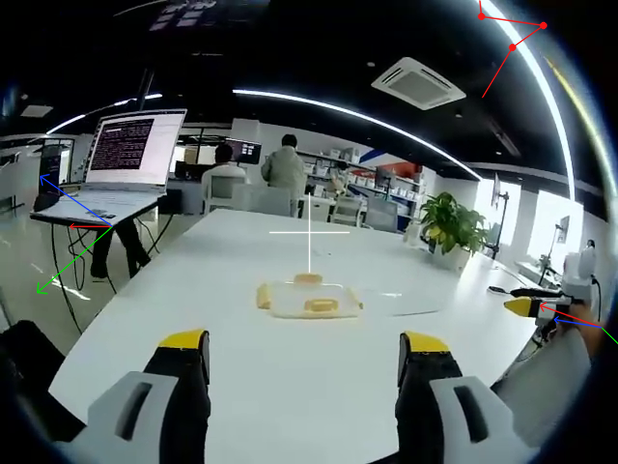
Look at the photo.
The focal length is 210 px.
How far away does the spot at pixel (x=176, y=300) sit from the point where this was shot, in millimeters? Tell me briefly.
It's roughly 295 mm from the lens.
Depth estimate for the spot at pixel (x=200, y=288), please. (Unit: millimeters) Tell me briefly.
351 mm.
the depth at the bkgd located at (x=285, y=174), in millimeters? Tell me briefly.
That's 2551 mm.
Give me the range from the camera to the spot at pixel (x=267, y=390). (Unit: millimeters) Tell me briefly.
About 183 mm from the camera.
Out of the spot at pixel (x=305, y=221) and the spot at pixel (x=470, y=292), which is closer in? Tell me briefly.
Looks like the spot at pixel (x=470, y=292).
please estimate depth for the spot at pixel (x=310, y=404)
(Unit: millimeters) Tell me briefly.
Depth: 171 mm.
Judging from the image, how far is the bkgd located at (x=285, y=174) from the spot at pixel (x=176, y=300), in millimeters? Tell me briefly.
roughly 2445 mm
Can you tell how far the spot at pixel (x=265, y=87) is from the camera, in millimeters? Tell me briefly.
About 3326 mm.
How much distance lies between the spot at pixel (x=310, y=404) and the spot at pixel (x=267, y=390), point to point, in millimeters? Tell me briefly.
That's roughly 51 mm.
